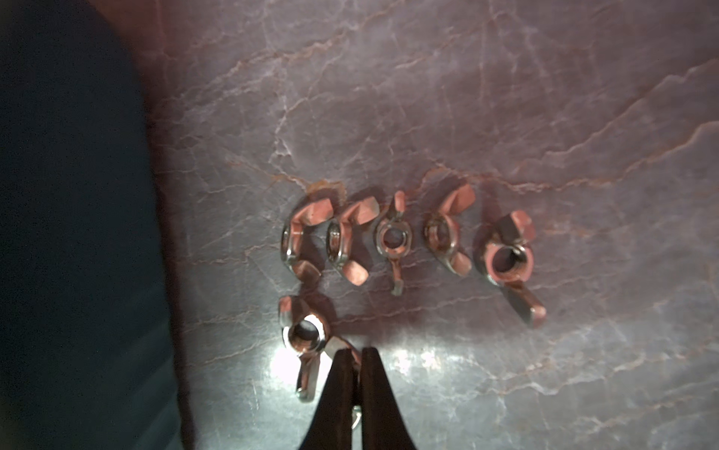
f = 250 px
Prompt: Identify the one closer to the camera: the point at [260, 359] or the point at [120, 288].
Response: point at [120, 288]

Prompt: How far is the wing nut at [305, 336] located from the point at [551, 111] in centimetres? Roughly is fine.
Response: 13

Prompt: What's the z-distance of the wing nut at [305, 336] from the camera in centimetres? Roughly is fine.
Response: 11

Prompt: Are the camera and the point at [519, 297] separated by more than 20 cm? Answer yes or no.
Response: no

